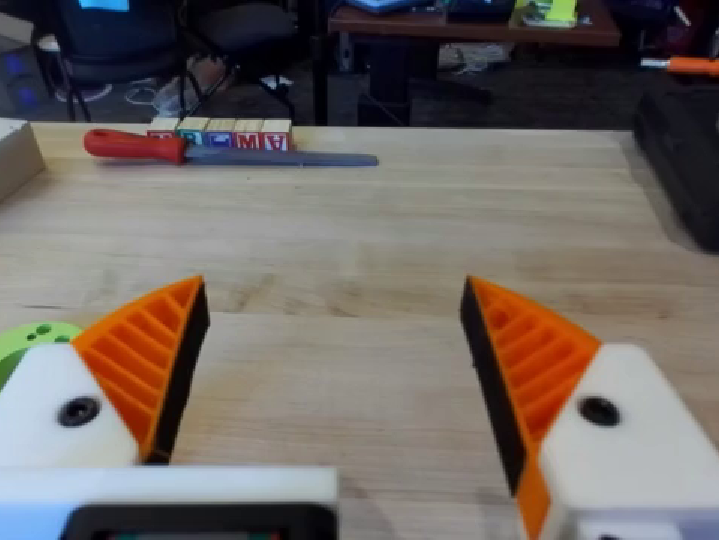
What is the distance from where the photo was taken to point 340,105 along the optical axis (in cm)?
284.7

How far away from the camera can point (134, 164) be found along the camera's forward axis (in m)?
0.57

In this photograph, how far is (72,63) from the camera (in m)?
1.98

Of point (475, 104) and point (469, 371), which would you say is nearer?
point (469, 371)

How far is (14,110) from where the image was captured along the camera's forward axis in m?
2.77

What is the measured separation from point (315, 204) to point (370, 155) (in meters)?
0.11

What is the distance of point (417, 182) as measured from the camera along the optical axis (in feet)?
1.80

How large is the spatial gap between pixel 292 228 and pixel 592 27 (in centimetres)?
113.2

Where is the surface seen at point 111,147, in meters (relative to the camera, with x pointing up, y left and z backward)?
(0.126, 0.256, -0.549)

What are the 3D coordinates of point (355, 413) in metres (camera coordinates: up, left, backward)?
(-0.088, 0.003, -0.338)

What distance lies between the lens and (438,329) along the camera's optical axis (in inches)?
15.59

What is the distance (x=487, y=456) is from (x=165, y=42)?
2.16 meters

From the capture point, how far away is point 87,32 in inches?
75.94

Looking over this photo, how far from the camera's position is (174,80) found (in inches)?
108.27

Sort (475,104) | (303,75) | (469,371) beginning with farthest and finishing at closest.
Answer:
1. (303,75)
2. (475,104)
3. (469,371)

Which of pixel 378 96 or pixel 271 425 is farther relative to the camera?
pixel 378 96

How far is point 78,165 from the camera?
22.13 inches

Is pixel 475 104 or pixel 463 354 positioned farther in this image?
pixel 475 104

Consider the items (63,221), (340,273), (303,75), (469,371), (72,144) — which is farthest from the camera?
(303,75)

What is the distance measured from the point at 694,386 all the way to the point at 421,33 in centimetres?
115.3

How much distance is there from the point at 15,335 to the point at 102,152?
26.2 cm

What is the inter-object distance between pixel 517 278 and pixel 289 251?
18.5cm

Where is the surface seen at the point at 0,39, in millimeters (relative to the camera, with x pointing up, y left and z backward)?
(1239, 1927, -2807)
